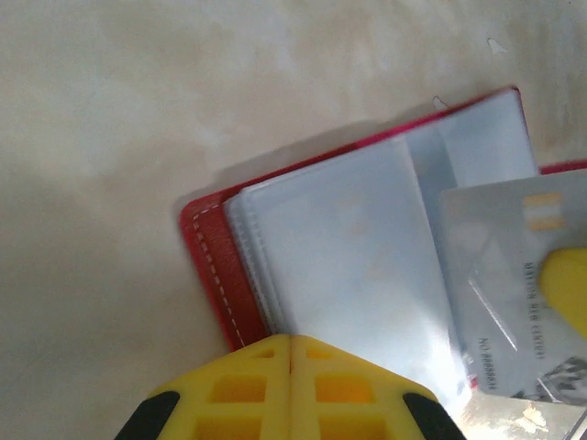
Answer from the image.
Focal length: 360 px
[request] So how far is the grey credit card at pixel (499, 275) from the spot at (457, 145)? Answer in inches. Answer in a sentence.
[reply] It's about 1.8 inches.
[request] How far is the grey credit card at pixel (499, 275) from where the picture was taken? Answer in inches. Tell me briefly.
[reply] Approximately 4.4 inches.
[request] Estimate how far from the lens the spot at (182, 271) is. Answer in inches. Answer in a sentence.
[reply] It's 3.4 inches away.
